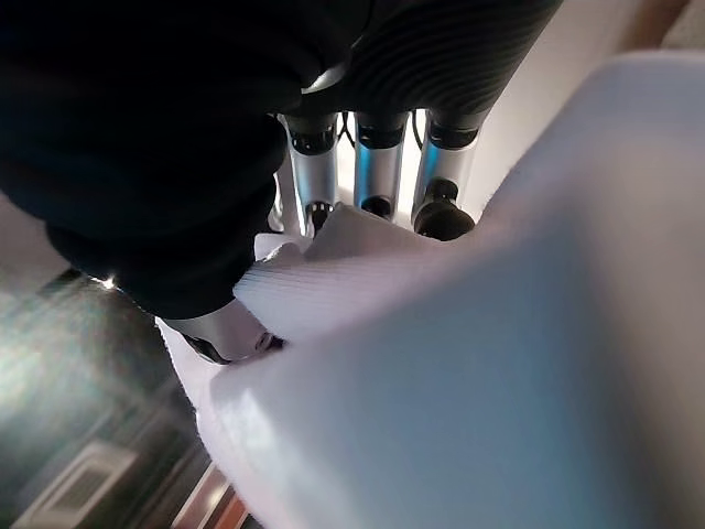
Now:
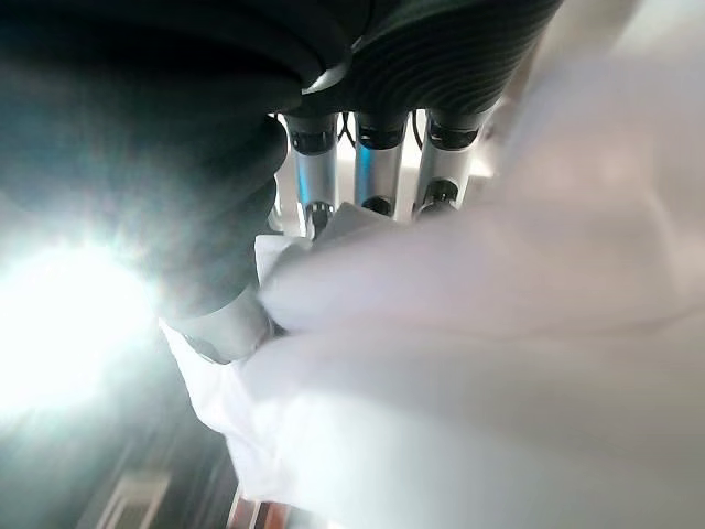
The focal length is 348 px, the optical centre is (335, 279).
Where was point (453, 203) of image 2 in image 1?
on the gripper
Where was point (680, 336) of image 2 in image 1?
out of view
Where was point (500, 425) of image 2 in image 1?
out of view
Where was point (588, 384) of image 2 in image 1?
out of view
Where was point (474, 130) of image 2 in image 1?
on the gripper
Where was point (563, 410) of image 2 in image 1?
out of view
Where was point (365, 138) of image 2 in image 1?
on the gripper
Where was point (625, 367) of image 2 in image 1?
out of view
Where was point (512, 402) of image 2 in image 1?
out of view
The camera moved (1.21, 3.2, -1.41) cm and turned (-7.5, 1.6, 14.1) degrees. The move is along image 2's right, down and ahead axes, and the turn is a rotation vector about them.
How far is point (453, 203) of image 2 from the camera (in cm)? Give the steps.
Match in image 1: it moves with the camera, so can't triangulate
Depth by eye: about 13.9 cm
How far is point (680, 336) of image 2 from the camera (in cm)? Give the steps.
Match in image 1: out of view, so can't triangulate
Depth by eye: about 9.8 cm
